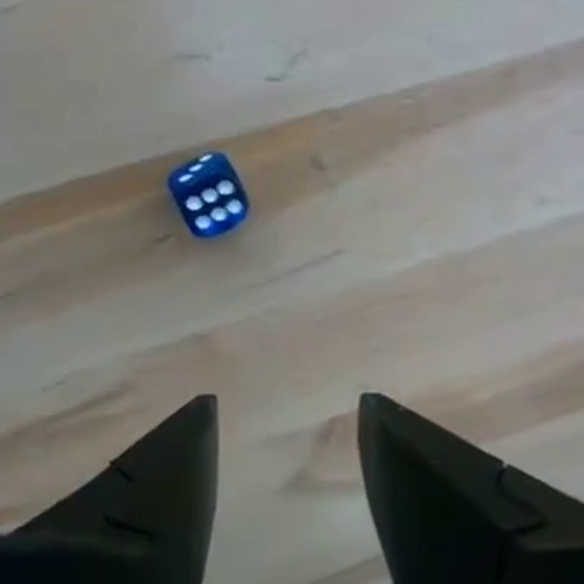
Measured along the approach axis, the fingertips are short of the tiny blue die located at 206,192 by 2.1 cm.
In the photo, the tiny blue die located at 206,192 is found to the left of the gripper.
